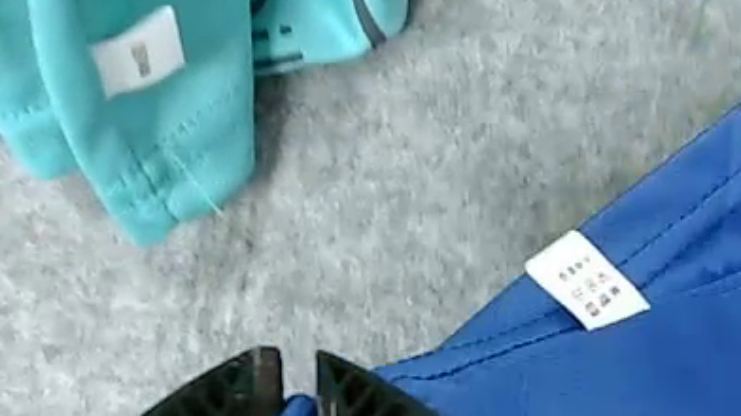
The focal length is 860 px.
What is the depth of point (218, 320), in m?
0.202
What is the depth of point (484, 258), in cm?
19.3
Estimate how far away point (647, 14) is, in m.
0.183
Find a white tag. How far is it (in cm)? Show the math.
Pixel: (135, 59)
Endpoints: (100, 74), (178, 35)
Span in the image = √((178 − 100)² + (74 − 35)²) = 87 px
True span ≈ 1.7 cm
Distance = focal length × true span / span in the image = 860 × 1.7 / 87 = 16.8 cm
